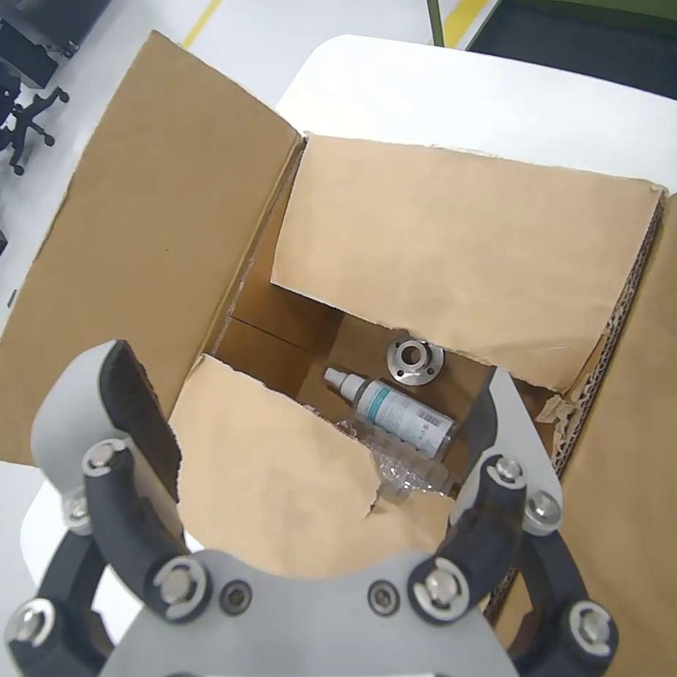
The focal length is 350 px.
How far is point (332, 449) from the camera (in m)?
0.208
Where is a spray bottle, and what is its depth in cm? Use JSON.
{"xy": [395, 411], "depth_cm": 32.3}
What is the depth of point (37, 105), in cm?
218.0
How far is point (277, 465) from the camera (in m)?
0.223
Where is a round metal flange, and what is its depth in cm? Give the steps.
Pixel: (415, 361)
Edge pixels: (386, 354), (440, 371)
Size in pixels = sqrt((440 - 386)^2 + (371 - 354)^2) = 57 px
Physical size: about 5.5 cm
Distance from the camera = focal length * physical size / size in pixels = 350 * 5.5 / 57 = 33.8 cm
